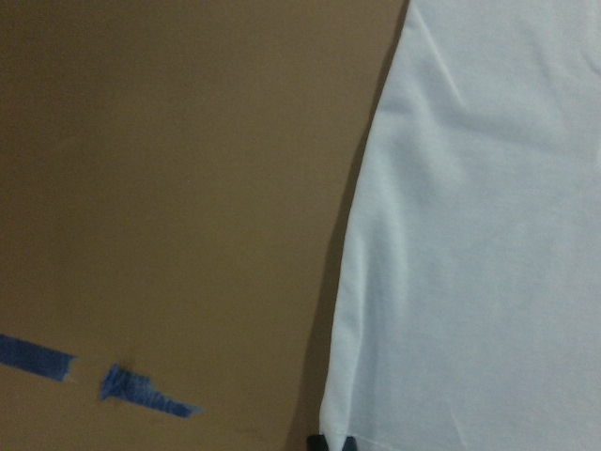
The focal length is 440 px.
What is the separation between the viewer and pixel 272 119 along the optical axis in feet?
0.528

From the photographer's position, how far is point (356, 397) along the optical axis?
158 mm

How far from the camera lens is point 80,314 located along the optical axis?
157 mm

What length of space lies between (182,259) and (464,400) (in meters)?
0.115

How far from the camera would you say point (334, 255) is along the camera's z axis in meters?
0.160

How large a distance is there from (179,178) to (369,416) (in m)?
0.111

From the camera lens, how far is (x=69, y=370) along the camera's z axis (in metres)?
0.157

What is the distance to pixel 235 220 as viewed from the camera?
0.523ft

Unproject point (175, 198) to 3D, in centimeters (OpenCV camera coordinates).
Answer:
(-4.6, -1.1, 15.9)

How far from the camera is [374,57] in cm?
16.2

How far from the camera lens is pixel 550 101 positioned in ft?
0.534

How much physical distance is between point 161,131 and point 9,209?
0.062 metres

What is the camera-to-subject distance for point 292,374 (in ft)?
0.519

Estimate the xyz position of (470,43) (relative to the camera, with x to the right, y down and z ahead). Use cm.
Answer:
(6.3, -6.9, 16.3)

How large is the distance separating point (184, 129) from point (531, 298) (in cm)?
14.1

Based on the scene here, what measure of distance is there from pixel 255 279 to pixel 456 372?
81 millimetres

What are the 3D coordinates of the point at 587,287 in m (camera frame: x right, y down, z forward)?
(0.106, 0.022, 0.160)

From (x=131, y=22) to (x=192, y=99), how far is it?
0.037 meters
